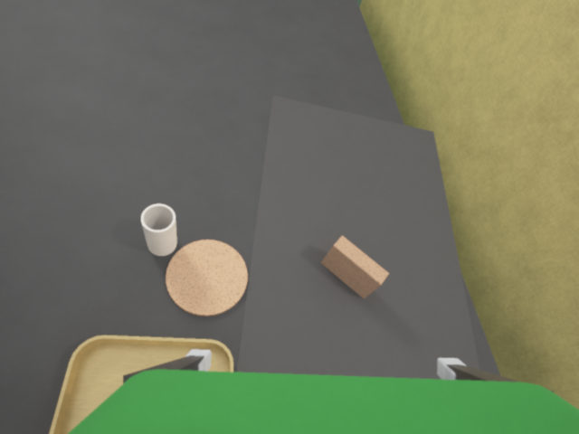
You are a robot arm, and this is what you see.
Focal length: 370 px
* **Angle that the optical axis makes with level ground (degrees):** 57 deg
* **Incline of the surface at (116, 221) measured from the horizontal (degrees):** 0 deg
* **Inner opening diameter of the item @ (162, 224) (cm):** 3 centimeters
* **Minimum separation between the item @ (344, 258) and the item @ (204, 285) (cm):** 9 centimeters
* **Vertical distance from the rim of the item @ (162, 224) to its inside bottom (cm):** 5 centimeters
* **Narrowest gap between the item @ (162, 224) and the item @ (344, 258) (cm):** 17 centimeters
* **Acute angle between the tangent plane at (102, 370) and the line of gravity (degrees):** 90 deg
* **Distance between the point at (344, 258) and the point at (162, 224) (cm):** 20 centimeters
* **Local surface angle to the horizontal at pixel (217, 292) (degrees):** 0 deg
